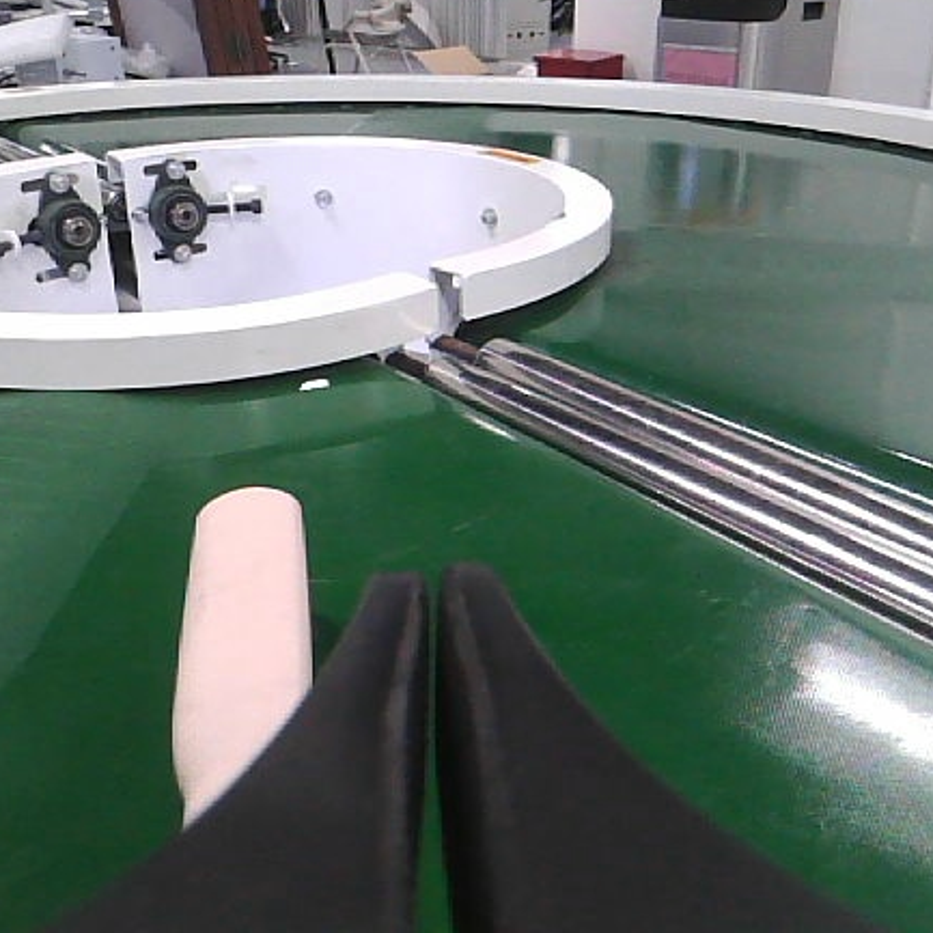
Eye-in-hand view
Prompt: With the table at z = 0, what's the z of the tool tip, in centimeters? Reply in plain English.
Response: The tool tip's height over the table is 17.1 centimeters.

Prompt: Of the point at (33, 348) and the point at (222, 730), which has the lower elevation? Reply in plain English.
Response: Of the point at (33, 348) and the point at (222, 730), the point at (33, 348) is lower.

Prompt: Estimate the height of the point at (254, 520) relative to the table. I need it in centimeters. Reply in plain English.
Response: Relative to the table, the height of the point at (254, 520) is 5.9 centimeters.

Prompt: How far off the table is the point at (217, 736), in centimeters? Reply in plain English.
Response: Measured up from the table, the point at (217, 736) is at 5.8 centimeters.

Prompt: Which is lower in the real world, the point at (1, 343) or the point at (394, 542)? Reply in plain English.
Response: Of the point at (1, 343) and the point at (394, 542), the point at (394, 542) is lower.

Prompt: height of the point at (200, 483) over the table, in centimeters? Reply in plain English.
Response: The point at (200, 483) is 0.0 centimeters above the table.

